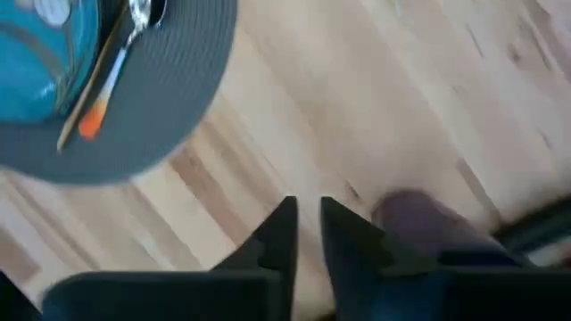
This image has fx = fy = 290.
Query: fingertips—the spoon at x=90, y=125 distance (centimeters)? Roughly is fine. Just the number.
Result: 26
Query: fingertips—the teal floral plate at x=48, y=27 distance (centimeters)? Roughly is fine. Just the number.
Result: 29
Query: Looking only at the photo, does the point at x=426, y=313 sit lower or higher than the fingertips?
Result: lower
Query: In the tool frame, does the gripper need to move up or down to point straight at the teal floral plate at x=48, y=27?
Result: up
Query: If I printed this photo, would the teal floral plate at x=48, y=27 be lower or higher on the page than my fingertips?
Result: higher
